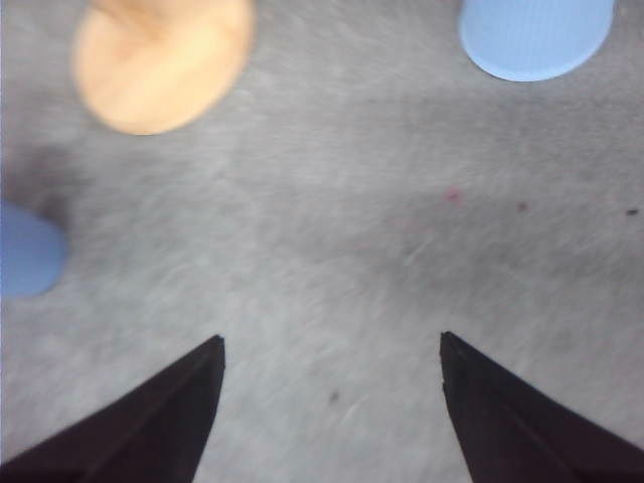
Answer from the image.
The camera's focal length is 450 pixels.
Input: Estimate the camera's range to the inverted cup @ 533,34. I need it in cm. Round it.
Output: 23 centimeters
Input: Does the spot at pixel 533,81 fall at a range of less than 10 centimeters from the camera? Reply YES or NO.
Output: NO
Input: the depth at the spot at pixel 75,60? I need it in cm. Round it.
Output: 38 centimeters
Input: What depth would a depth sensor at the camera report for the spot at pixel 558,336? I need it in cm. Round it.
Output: 23 centimeters
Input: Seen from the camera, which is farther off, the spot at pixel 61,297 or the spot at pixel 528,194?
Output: The spot at pixel 61,297
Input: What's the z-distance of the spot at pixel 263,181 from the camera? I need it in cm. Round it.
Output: 30 centimeters
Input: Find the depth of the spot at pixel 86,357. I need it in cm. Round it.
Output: 31 centimeters
